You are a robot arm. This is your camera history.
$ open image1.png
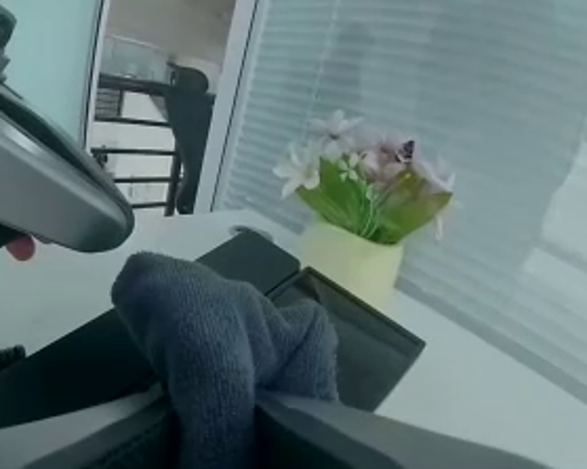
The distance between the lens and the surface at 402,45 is 0.418m.
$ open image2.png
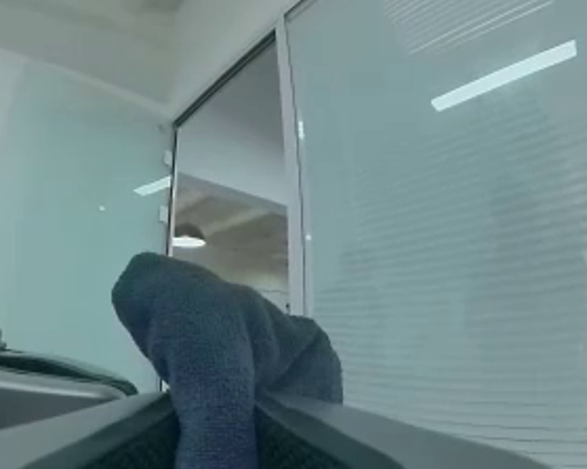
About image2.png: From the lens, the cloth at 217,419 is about 0.080m away.
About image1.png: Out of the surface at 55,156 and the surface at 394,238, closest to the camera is the surface at 55,156.
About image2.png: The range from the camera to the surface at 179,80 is 1.680m.
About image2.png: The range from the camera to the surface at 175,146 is 1.704m.
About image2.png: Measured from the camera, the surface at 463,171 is 0.655m away.
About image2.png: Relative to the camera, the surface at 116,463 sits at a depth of 0.059m.
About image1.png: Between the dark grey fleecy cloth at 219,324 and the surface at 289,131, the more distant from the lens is the surface at 289,131.
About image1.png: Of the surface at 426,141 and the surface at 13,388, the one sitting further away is the surface at 426,141.
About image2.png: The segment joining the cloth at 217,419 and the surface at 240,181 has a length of 2.133m.
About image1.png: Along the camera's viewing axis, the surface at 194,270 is 0.102m out.
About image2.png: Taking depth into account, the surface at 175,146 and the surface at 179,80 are 0.405m apart.
